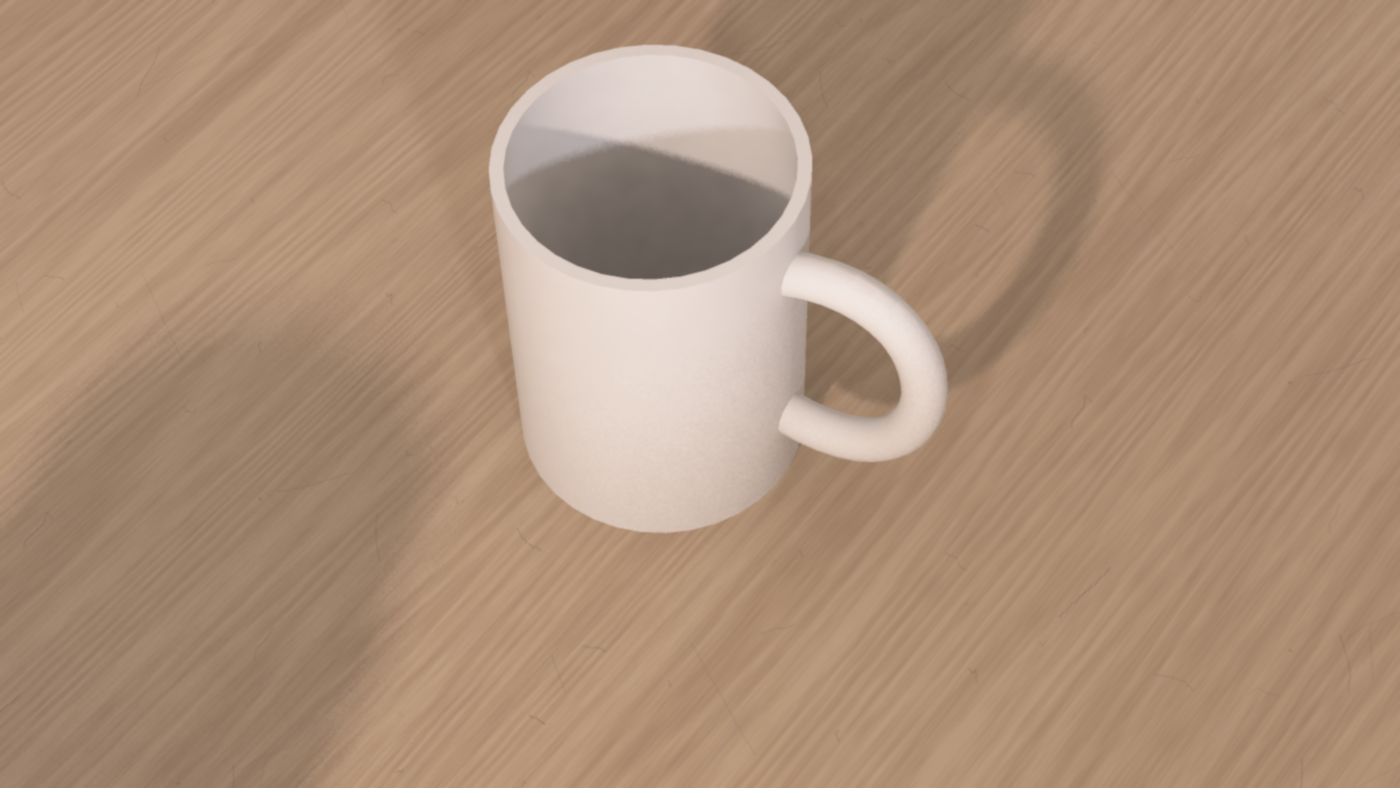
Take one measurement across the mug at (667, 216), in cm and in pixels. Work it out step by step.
True size ≈ 11.0 cm
Endpoints: (608, 50), (766, 492)
Size in pixels = √((766 - 608)² + (492 - 50)²) = 469 px
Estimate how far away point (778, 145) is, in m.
0.523
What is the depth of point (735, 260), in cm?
49.1
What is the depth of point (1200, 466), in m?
0.569
